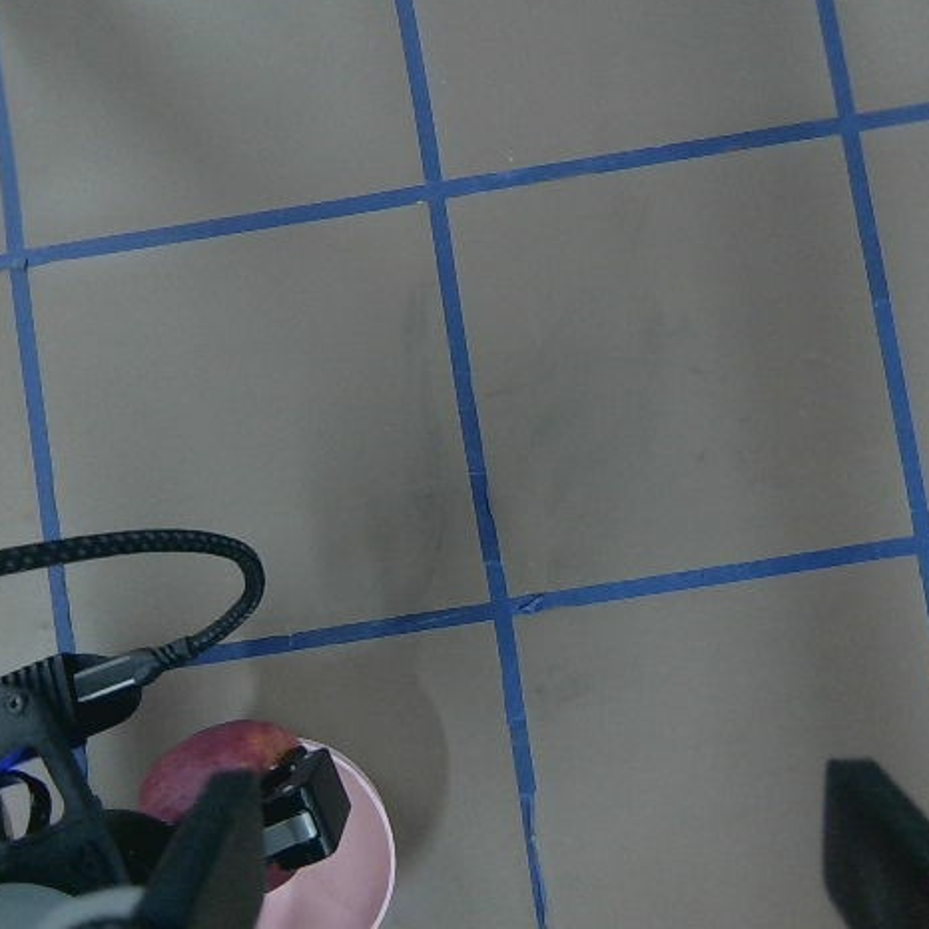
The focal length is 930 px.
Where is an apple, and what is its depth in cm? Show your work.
Location: (240, 744)
Opposite edges: (140, 803), (278, 726)
Span in pixels = sqrt((278 - 140)^2 + (803 - 726)^2) = 158 px
Physical span ≈ 6.6 cm
Distance = focal length * physical span / span in pixels = 930 * 6.6 / 158 = 38.8 cm
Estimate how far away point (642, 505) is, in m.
0.515
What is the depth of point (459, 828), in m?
0.511
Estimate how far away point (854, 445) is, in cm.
51.4
